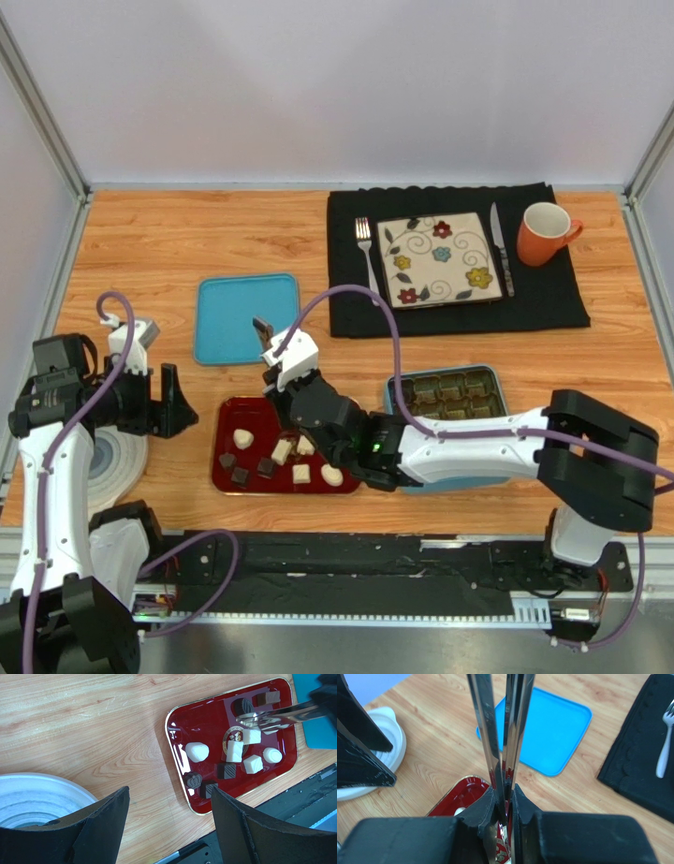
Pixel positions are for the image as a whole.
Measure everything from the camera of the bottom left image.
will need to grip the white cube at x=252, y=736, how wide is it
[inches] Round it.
1 in

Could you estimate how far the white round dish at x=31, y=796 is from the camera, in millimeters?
194 mm

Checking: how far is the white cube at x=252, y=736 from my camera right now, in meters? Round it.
0.28 m

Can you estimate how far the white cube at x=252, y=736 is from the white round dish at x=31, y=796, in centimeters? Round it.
32 cm

